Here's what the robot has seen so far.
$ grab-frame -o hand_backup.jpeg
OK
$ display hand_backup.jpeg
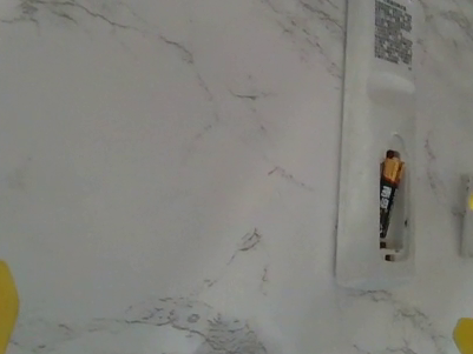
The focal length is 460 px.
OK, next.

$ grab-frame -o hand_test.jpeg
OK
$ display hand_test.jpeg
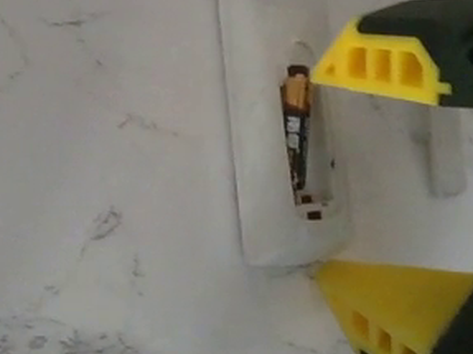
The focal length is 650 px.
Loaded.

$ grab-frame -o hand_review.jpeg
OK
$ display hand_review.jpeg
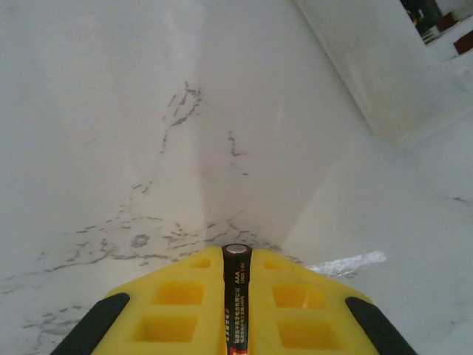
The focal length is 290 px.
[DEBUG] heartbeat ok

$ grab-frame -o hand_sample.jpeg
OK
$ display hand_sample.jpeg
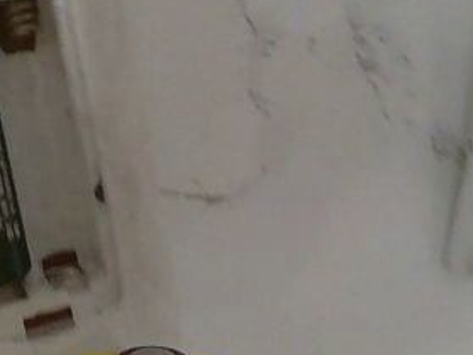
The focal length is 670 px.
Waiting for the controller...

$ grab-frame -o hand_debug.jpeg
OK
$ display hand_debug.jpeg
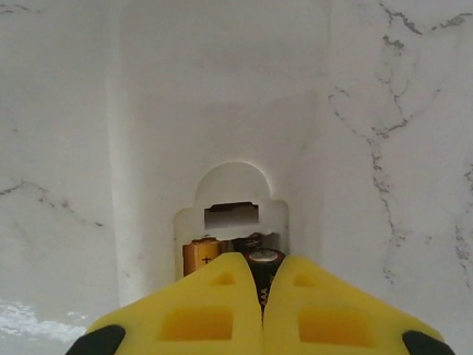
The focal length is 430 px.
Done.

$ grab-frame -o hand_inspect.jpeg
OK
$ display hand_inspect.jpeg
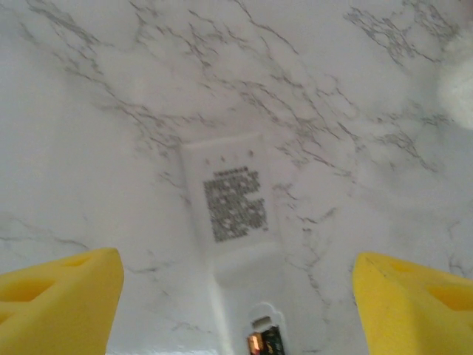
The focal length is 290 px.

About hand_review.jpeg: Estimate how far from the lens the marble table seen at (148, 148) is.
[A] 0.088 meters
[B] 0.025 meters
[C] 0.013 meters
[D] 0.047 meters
[A] 0.088 meters
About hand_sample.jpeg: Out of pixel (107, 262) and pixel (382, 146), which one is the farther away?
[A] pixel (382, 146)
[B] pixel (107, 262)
[A] pixel (382, 146)
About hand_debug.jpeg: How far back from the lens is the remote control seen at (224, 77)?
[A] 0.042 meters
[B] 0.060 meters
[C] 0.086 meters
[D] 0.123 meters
[C] 0.086 meters
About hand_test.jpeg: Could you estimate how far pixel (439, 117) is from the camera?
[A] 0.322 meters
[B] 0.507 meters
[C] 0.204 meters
[A] 0.322 meters
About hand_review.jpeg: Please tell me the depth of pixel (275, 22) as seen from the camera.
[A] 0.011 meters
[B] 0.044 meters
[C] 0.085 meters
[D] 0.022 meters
[C] 0.085 meters
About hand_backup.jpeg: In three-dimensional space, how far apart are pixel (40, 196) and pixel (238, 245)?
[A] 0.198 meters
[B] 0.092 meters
[B] 0.092 meters
